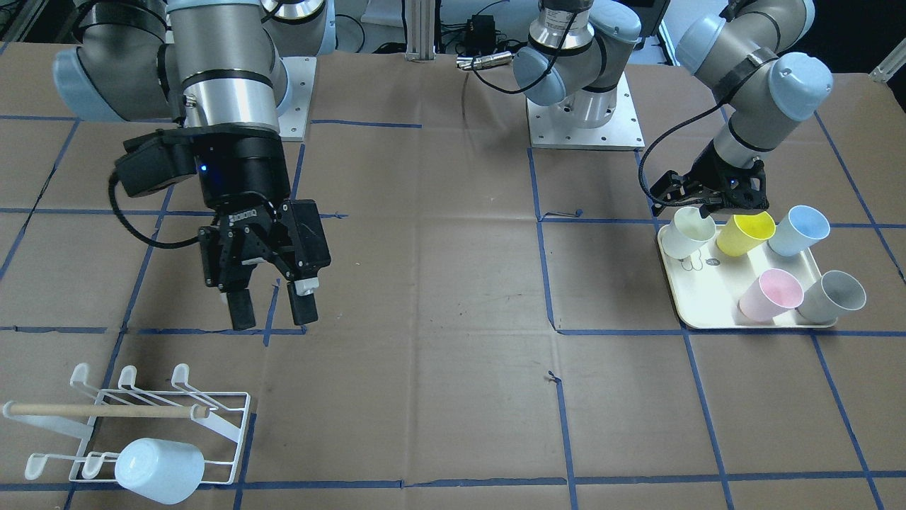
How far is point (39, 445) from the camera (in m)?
0.74
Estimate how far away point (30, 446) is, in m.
0.74
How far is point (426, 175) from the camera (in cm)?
102.7
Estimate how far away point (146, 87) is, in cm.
50.2
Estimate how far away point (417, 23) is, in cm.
110.6
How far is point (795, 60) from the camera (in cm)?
61.3
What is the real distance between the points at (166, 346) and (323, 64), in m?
0.72
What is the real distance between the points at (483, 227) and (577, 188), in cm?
22.6
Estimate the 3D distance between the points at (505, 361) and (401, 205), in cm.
37.2
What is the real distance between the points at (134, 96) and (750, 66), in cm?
72.9
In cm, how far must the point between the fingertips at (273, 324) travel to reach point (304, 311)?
5.7
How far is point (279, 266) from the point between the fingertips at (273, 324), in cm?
6.5
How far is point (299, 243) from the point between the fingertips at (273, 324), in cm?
9.7
